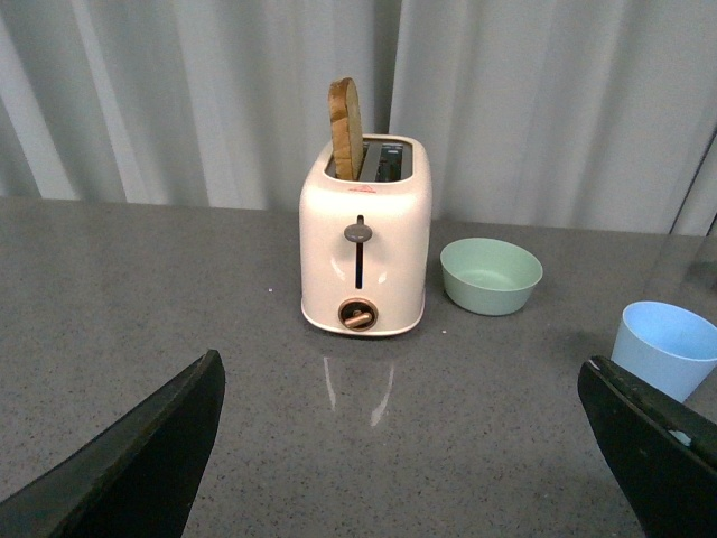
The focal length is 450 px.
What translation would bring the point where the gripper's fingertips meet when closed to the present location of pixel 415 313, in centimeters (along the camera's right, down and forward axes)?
(5.0, 1.8, 36.2)

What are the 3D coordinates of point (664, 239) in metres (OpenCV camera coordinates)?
(0.492, -0.058, 0.710)

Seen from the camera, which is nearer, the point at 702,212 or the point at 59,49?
the point at 59,49

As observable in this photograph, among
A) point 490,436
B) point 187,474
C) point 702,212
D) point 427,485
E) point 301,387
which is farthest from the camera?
point 702,212

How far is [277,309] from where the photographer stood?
1.711ft

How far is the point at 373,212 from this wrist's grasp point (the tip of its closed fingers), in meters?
0.299

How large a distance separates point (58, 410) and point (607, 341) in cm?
54.4

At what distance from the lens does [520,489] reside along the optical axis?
0.332m

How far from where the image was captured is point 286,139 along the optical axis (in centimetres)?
70.9

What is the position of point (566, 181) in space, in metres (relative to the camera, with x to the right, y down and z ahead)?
(0.323, -0.146, 0.690)

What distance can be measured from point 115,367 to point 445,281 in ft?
1.194

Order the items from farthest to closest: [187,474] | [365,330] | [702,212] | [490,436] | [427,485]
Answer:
[702,212], [365,330], [490,436], [427,485], [187,474]

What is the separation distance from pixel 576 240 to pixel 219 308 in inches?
21.47

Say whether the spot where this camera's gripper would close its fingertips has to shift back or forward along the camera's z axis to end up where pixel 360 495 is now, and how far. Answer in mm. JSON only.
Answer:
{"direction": "forward", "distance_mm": 223}

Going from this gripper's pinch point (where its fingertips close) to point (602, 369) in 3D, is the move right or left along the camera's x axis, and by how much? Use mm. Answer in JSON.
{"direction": "right", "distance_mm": 42}

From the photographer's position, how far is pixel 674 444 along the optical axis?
0.241ft

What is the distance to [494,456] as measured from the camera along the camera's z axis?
35.5 cm

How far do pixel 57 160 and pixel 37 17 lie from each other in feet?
0.701

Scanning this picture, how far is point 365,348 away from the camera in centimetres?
46.5

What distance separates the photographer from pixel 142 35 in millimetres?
633

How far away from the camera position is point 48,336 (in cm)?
47.4

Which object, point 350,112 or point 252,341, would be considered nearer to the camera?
point 350,112

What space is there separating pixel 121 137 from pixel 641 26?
753 millimetres

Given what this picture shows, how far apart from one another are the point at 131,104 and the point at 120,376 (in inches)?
17.78

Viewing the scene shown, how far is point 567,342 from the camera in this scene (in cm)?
47.8

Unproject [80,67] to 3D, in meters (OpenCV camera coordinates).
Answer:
(-0.416, -0.310, 0.662)

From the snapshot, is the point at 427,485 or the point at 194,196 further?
the point at 194,196
